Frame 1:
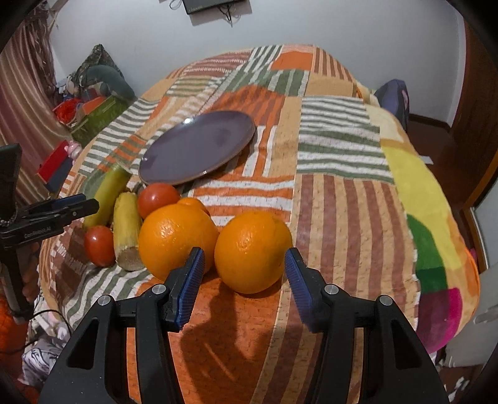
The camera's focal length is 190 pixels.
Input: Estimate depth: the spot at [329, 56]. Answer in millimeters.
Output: 454mm
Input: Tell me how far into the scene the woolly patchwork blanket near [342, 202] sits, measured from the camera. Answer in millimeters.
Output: 170mm
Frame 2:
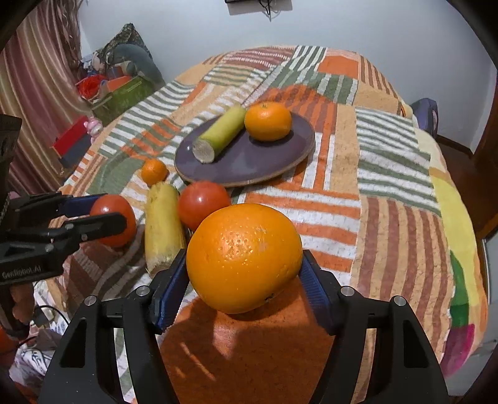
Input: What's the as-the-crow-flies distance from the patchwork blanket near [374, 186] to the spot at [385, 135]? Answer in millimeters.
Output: 123mm
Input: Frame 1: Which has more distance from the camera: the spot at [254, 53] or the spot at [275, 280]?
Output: the spot at [254, 53]
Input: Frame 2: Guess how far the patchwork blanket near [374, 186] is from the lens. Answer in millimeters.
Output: 182mm
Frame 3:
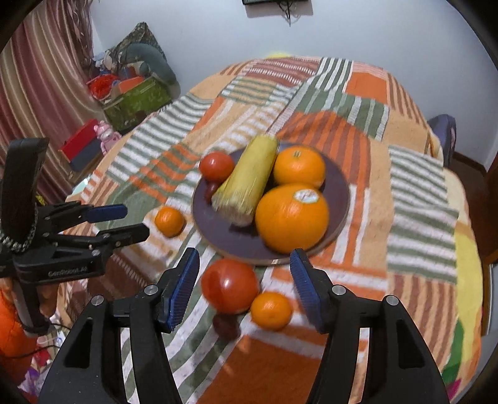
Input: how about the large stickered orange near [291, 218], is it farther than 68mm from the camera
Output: yes
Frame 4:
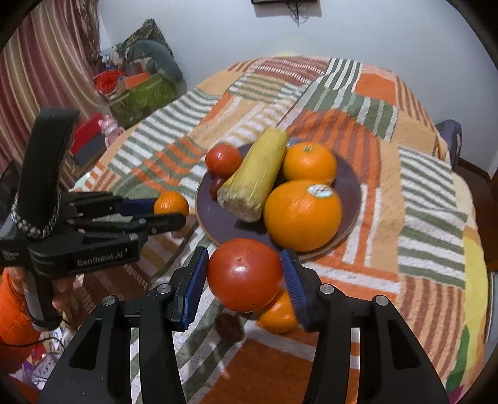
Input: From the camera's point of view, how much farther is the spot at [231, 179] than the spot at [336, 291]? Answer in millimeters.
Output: 138mm
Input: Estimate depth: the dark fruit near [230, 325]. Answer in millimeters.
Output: 131mm
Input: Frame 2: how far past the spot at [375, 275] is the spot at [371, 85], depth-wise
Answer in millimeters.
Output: 211mm
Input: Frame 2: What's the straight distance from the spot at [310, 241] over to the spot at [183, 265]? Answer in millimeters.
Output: 104mm
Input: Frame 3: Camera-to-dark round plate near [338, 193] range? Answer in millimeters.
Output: 202mm
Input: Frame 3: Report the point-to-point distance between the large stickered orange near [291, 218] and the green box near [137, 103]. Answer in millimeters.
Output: 1507mm
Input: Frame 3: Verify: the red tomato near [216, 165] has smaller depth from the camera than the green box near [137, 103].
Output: yes
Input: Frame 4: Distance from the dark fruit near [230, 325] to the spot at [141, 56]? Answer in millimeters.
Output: 1732mm
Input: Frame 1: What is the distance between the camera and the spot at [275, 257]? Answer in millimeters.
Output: 122mm
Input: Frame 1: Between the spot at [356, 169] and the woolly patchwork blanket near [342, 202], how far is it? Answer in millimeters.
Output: 65mm
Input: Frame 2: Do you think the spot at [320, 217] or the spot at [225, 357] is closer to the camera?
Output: the spot at [225, 357]
